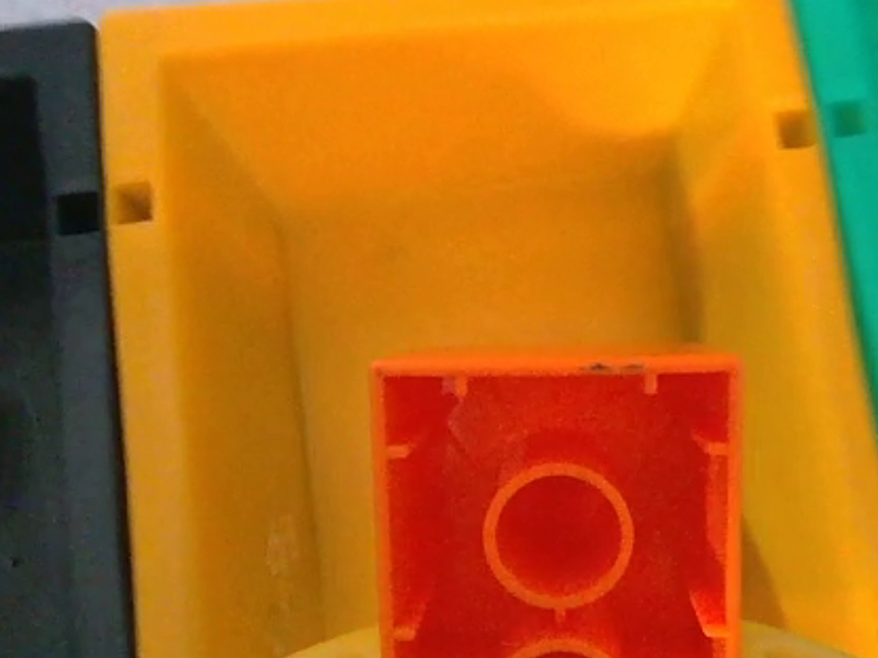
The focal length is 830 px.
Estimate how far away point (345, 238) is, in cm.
21.2
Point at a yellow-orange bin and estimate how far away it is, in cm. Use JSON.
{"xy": [574, 161], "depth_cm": 20.0}
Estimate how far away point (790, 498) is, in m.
0.15
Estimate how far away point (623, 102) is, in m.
0.18
